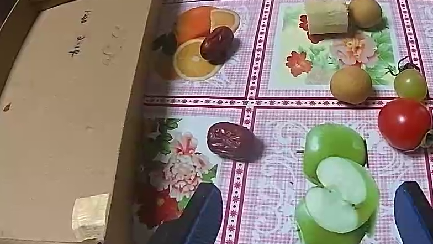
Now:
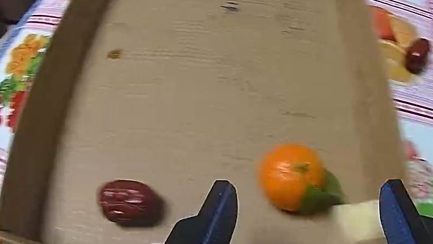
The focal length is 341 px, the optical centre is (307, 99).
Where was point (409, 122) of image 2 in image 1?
[194, 116]
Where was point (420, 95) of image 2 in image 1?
[215, 86]
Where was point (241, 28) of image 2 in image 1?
[77, 67]
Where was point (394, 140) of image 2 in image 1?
[125, 139]
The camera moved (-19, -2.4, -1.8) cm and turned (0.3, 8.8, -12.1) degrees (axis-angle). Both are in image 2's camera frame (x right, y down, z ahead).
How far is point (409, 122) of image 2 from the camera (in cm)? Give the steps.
In image 1: (194, 116)
Lens distortion: too large to triangulate
Estimated depth: about 23.7 cm
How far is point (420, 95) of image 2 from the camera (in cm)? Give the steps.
In image 1: (215, 86)
Lens distortion: too large to triangulate
Estimated depth: about 25.4 cm
